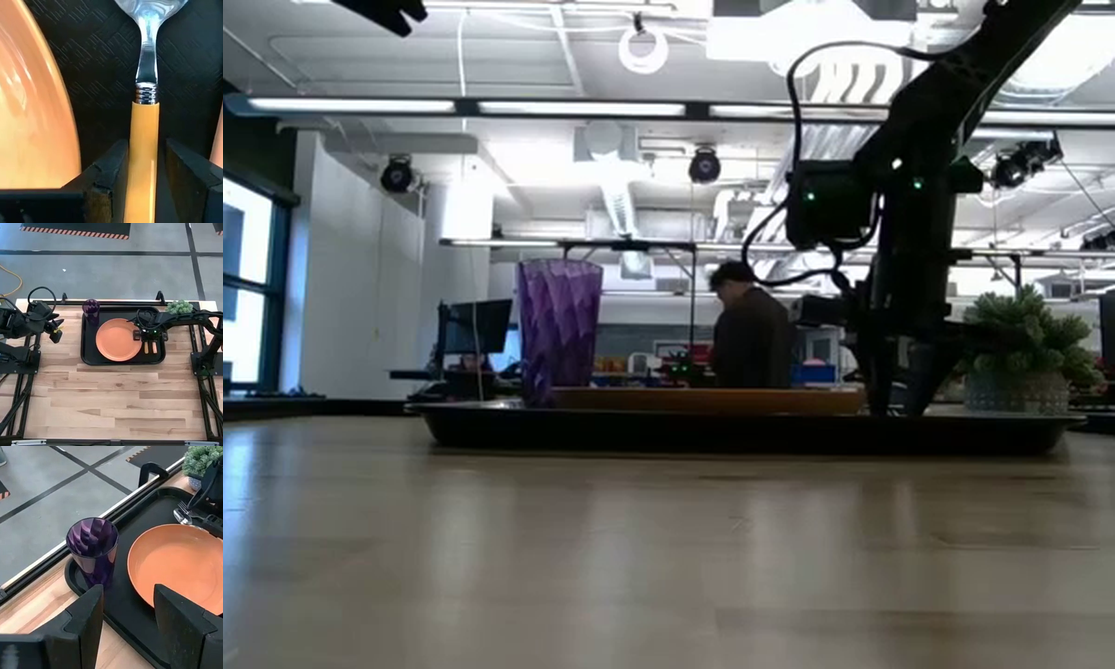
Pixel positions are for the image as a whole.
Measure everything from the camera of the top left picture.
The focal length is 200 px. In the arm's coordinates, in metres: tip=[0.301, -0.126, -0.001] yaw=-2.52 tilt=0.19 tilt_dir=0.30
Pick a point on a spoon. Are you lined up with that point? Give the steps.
Spoon: pixel (145, 80)
Where the gripper would land: (148, 145)
Error right in the picture ≈ -0.003 m
Error up in the picture ≈ 0.034 m
Picture right, in the arm's axes = (cos(yaw), sin(yaw)) = (cos(-2.52), sin(-2.52)) = (-0.813, -0.582)
Picture up, in the arm's axes = (-sin(yaw), cos(yaw)) = (0.582, -0.813)
Move = error right × picture right + error up × picture up = -0.003 × (-0.813, -0.582) + 0.034 × (0.582, -0.813) = (0.022, -0.026) m
Target = tip + move = (0.301, -0.126) + (0.022, -0.026) = (0.323, -0.152) m
Distance to move = √(0.022² + (-0.026)²) = 0.034 m
Lined up (within 0.02 m)? 0.034 ≥ 0.02, so no
